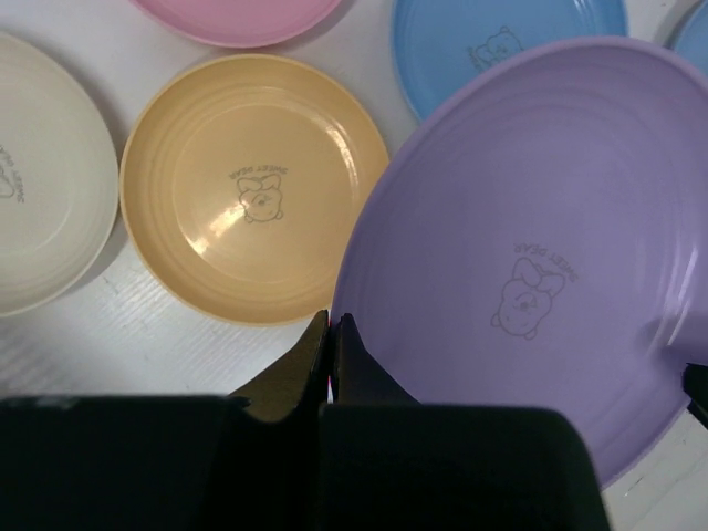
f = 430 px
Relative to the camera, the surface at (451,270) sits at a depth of 165 millimeters.
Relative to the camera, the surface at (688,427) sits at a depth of 431 millimeters.
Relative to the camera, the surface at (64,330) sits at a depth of 334 millimeters.
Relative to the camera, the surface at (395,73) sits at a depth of 322 millimeters.
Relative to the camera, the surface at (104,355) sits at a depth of 341 millimeters.
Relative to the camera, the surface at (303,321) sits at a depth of 362 millimeters.
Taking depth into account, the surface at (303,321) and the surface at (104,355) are 160 millimeters apart.
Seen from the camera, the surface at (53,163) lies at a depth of 318 millimeters.
